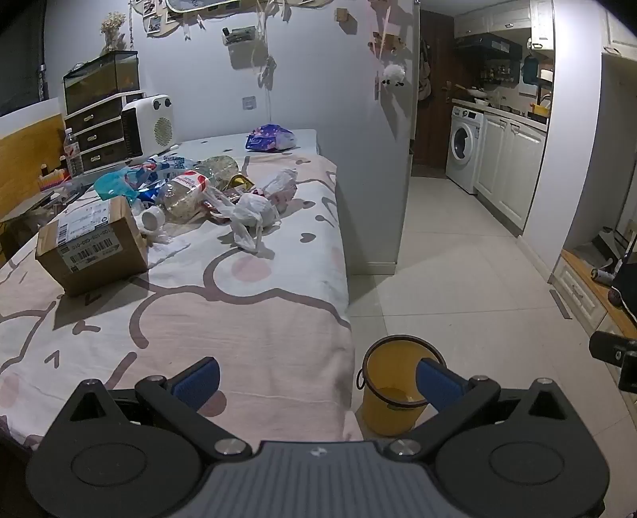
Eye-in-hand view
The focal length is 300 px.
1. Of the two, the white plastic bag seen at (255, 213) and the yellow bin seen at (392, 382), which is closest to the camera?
The white plastic bag.
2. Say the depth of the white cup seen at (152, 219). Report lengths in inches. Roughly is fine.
14 inches.
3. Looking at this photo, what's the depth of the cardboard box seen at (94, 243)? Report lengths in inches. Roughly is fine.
10 inches.
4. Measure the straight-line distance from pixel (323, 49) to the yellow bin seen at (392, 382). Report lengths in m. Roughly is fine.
1.29 metres.
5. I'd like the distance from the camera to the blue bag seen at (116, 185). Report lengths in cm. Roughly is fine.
39 centimetres.
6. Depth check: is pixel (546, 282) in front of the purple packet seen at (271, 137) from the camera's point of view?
No.
